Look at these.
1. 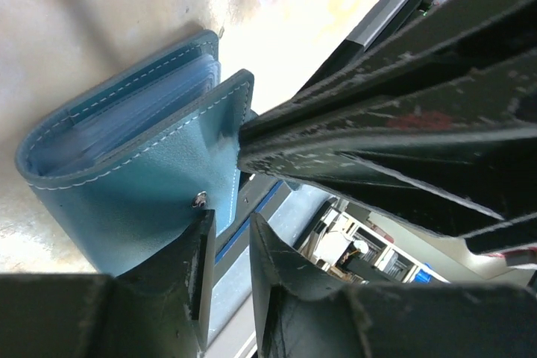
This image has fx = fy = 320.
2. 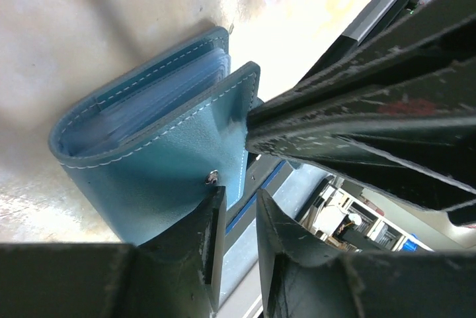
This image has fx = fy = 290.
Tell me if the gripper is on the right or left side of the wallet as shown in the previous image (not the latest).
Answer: right
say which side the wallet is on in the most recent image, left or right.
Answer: left
